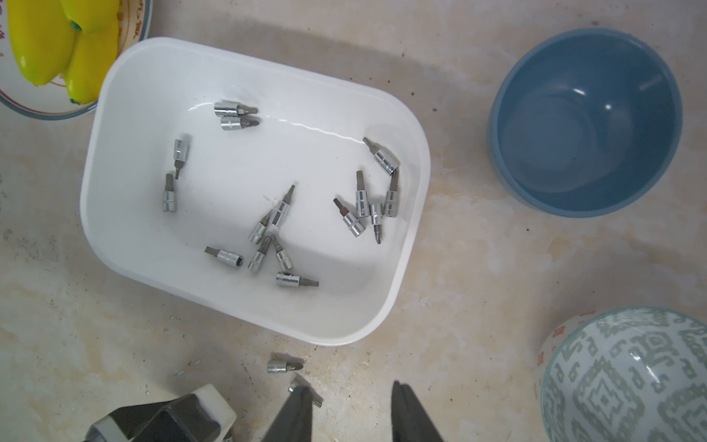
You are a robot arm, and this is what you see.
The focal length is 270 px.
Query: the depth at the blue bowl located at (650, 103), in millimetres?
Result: 188
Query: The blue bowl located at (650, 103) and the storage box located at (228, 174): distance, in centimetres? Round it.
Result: 33
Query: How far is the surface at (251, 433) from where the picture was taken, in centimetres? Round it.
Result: 26
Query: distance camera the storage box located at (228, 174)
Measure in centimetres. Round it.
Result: 26
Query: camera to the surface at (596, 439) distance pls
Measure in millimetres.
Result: 199
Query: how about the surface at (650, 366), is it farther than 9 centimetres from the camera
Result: yes
